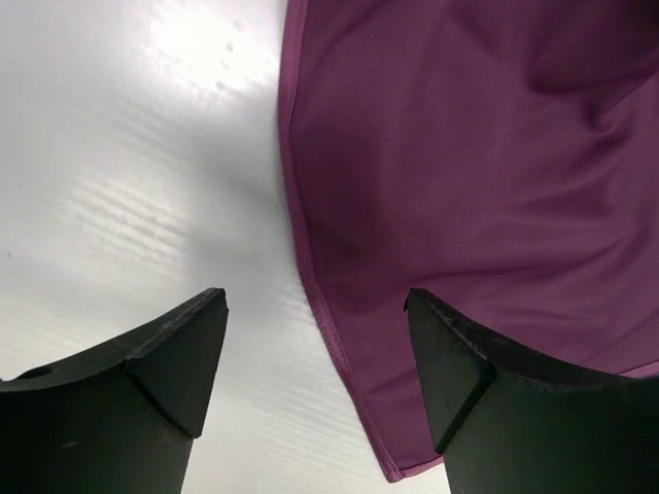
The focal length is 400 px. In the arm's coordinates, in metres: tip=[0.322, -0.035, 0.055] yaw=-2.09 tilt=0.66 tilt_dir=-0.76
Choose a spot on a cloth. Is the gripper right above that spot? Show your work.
Cloth: pixel (470, 143)
Spot straight below the gripper: (302, 264)
Gap right in the picture ≈ 0.080 m
Gap up in the picture ≈ 0.055 m
Picture right, in the arm's axes = (cos(yaw), sin(yaw)) = (cos(-2.09), sin(-2.09)) = (-0.496, -0.868)
Picture up, in the arm's axes = (-sin(yaw), cos(yaw)) = (0.868, -0.496)
Move = gap right × picture right + gap up × picture up = 0.080 × (-0.496, -0.868) + 0.055 × (0.868, -0.496) = (0.008, -0.097) m
Goal = tip + move = (0.322, -0.035) + (0.008, -0.097) = (0.330, -0.132) m
Distance to move = √(0.008² + (-0.097)²) = 0.097 m
Lined up (within 0.02 m)? 0.097 ≥ 0.02, so no
